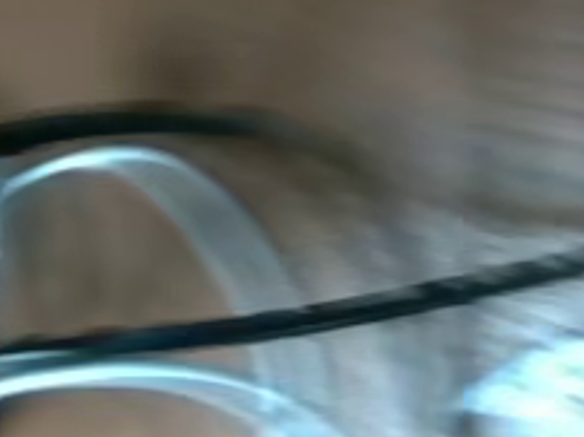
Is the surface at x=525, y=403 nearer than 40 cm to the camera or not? Yep
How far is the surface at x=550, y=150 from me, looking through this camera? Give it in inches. Approximately 6.1 in.
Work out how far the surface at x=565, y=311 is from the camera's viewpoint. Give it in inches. Estimated at 6.2 in.
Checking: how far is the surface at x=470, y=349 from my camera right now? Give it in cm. The camera is 16.7 cm from the surface at x=470, y=349.
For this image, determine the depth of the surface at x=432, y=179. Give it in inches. The surface at x=432, y=179 sits about 6.6 in away.
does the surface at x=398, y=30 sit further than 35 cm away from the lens Nope
